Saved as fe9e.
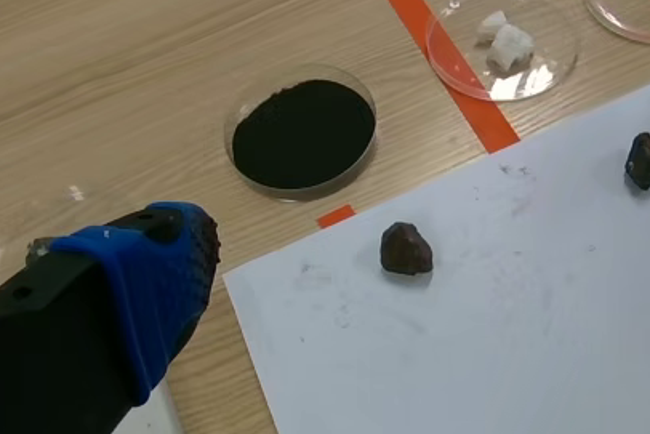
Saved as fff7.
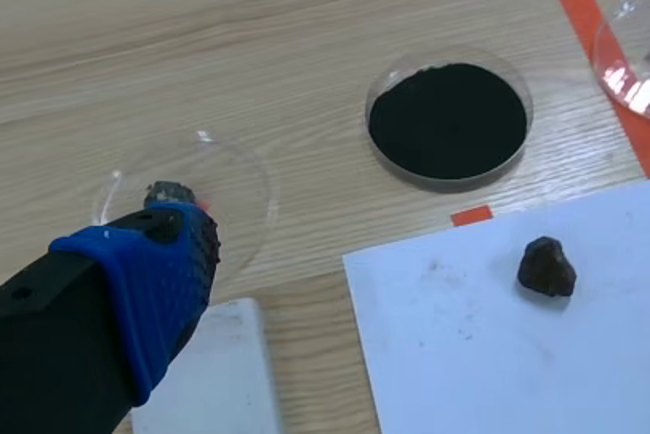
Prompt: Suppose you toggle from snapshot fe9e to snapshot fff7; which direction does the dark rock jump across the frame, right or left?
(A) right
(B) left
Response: (A) right

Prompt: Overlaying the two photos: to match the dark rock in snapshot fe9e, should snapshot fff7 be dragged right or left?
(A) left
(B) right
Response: (A) left

